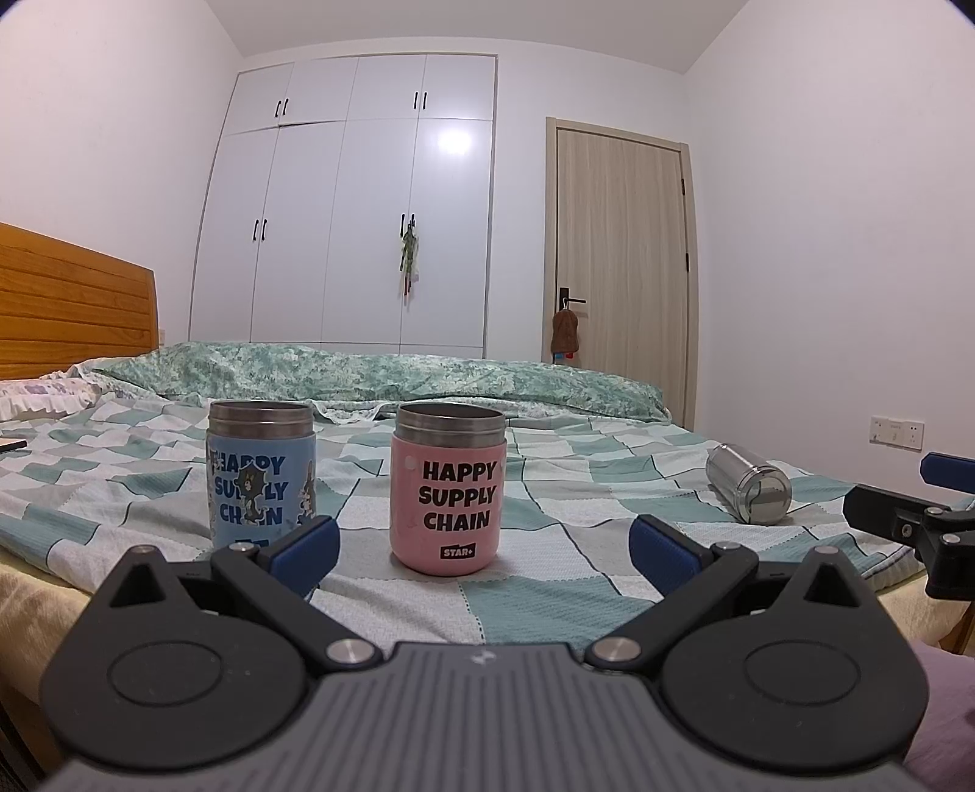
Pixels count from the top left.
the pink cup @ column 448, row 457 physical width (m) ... 0.07
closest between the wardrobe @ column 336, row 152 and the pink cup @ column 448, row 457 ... pink cup
